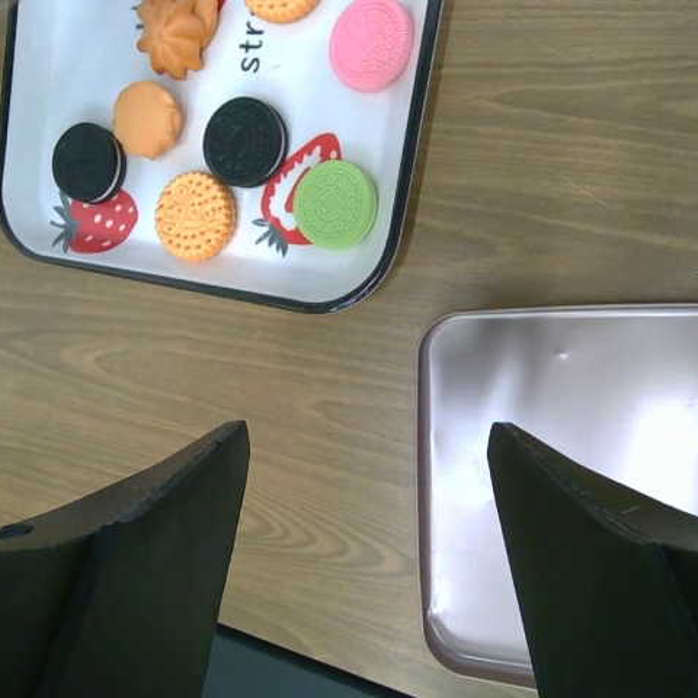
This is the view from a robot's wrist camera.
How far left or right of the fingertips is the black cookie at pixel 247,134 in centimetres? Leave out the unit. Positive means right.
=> -6.3
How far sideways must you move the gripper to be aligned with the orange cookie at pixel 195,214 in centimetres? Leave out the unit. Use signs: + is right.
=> -9.3
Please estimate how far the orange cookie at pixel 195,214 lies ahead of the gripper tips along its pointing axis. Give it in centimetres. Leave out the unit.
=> 17.3
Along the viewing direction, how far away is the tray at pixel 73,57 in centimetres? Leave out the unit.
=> 34.4
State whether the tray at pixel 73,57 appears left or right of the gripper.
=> left
